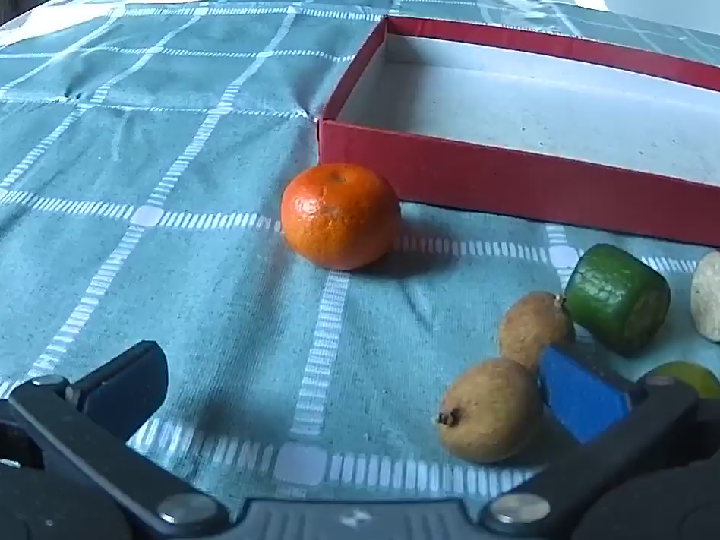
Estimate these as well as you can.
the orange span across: 4.4 centimetres
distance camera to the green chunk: 17.2 centimetres
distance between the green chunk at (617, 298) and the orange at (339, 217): 10.0 centimetres
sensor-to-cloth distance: 24.5 centimetres
